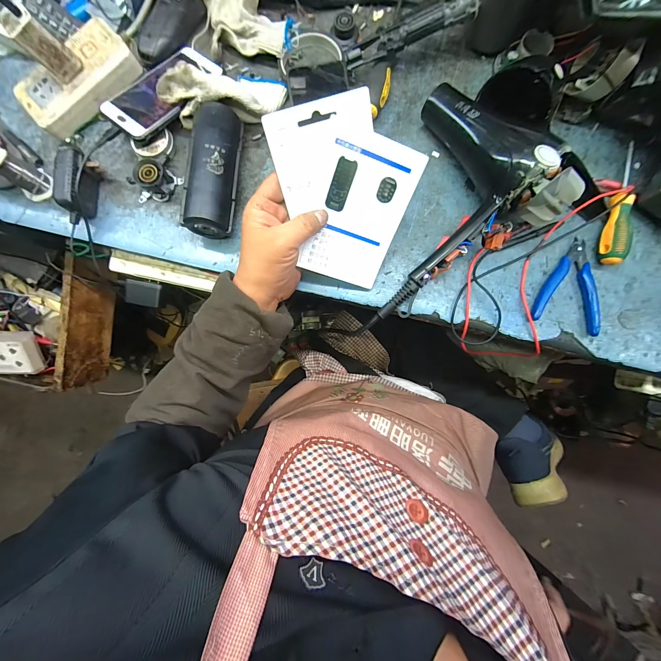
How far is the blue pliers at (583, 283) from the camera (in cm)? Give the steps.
Opposite edges: (574, 238), (596, 336)
Actual size across the line of sight ~ 12.3 cm
Size in the image = sqrt((596 - 574)**2 + (336 - 238)**2) = 100 px
Focal length ~ 290 px
Distance = focal length * actual size / size in the image = 290 * 12.3 / 100 = 35.7 cm
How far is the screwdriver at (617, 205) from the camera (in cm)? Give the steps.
Opposite edges: (628, 145), (625, 259)
Actual size across the line of sight ~ 14.1 cm
Size in the image = sqrt((628 - 625)**2 + (259 - 145)**2) = 114 px
Distance = focal length * actual size / size in the image = 290 * 14.1 / 114 = 35.9 cm
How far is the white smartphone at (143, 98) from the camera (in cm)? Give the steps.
Opposite edges: (116, 126), (211, 60)
Actual size across the line of sight ~ 14.8 cm
Size in the image = sqrt((211 - 116)**2 + (126 - 60)**2) = 116 px
Distance = focal length * actual size / size in the image = 290 * 14.8 / 116 = 37.0 cm
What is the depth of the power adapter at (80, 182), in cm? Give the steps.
Opposite edges: (76, 143), (73, 223)
Actual size across the line of sight ~ 10.0 cm
Size in the image = sqrt((76 - 73)**2 + (223 - 143)**2) = 80 px
Distance = focal length * actual size / size in the image = 290 * 10.0 / 80 = 36.2 cm
